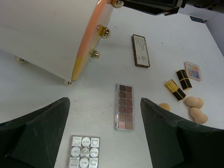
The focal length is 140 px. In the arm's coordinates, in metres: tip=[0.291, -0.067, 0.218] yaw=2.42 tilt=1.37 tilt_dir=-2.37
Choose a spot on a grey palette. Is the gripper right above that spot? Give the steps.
Grey palette: pixel (83, 151)
Where the gripper would land: (76, 129)
Offset right in the picture ≈ 0.020 m
Offset up in the picture ≈ -0.046 m
Picture right, in the arm's axes = (cos(yaw), sin(yaw)) = (cos(2.42), sin(2.42)) = (-0.751, 0.661)
Picture up, in the arm's axes = (-sin(yaw), cos(yaw)) = (-0.661, -0.751)
Move = offset right × picture right + offset up × picture up = 0.020 × (-0.751, 0.661) + (-0.046) × (-0.661, -0.751) = (0.015, 0.048) m
Goal = tip + move = (0.291, -0.067) + (0.015, 0.048) = (0.306, -0.019) m
Distance to move = √(0.015² + 0.048²) = 0.050 m
Lined up (within 0.02 m)? 0.050 ≥ 0.02, so no
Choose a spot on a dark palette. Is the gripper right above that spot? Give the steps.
Dark palette: pixel (140, 50)
Where the gripper would land: (76, 129)
Offset right in the picture ≈ 0.188 m
Offset up in the picture ≈ 0.272 m
Picture right, in the arm's axes = (cos(yaw), sin(yaw)) = (cos(2.42), sin(2.42)) = (-0.751, 0.661)
Picture up, in the arm's axes = (-sin(yaw), cos(yaw)) = (-0.661, -0.751)
Move = offset right × picture right + offset up × picture up = 0.188 × (-0.751, 0.661) + 0.272 × (-0.661, -0.751) = (-0.321, -0.080) m
Goal = tip + move = (0.291, -0.067) + (-0.321, -0.080) = (-0.030, -0.147) m
Distance to move = √((-0.321)² + (-0.080)²) = 0.331 m
Lined up (within 0.02 m)? 0.331 ≥ 0.02, so no
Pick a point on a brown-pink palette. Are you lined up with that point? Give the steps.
Brown-pink palette: pixel (125, 106)
Where the gripper would land: (76, 129)
Offset right in the picture ≈ 0.125 m
Offset up in the picture ≈ 0.068 m
Picture right, in the arm's axes = (cos(yaw), sin(yaw)) = (cos(2.42), sin(2.42)) = (-0.751, 0.661)
Picture up, in the arm's axes = (-sin(yaw), cos(yaw)) = (-0.661, -0.751)
Move = offset right × picture right + offset up × picture up = 0.125 × (-0.751, 0.661) + 0.068 × (-0.661, -0.751) = (-0.139, 0.032) m
Goal = tip + move = (0.291, -0.067) + (-0.139, 0.032) = (0.152, -0.035) m
Distance to move = √((-0.139)² + 0.032²) = 0.143 m
Lined up (within 0.02 m)? 0.143 ≥ 0.02, so no
